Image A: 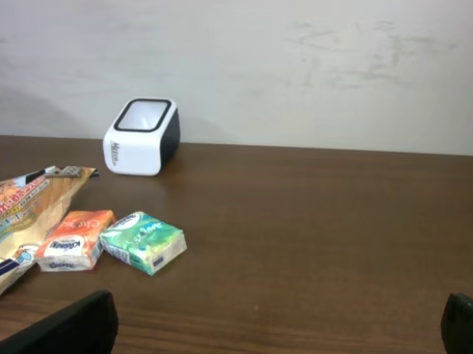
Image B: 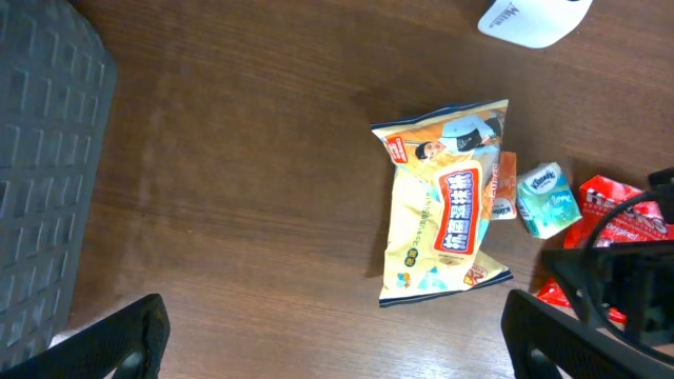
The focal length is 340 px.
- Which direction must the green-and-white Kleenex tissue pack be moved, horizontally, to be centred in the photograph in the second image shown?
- Left
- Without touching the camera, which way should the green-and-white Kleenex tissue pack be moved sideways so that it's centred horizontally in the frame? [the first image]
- Right
